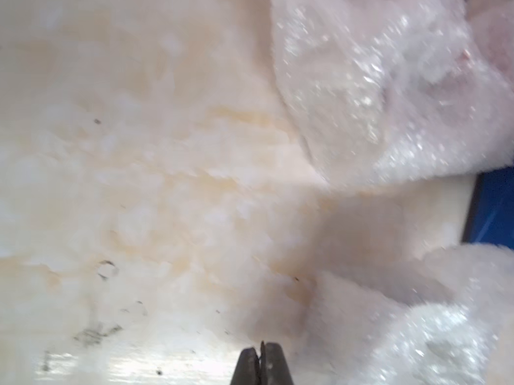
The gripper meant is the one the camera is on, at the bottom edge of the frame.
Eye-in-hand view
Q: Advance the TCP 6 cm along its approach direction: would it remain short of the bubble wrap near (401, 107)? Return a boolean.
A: true
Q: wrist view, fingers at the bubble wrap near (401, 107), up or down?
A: up
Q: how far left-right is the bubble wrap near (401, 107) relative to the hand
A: right: 8.8 cm
